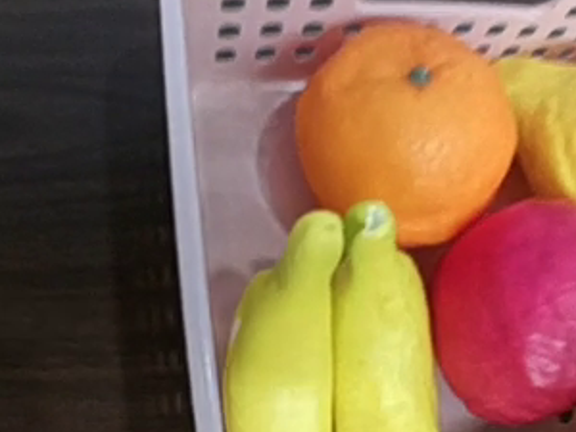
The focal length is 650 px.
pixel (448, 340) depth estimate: 19.6 cm
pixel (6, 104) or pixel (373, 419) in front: pixel (373, 419)
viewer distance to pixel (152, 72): 24.5 cm
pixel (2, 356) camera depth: 20.8 cm
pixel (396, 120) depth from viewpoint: 18.5 cm
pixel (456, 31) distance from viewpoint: 22.8 cm
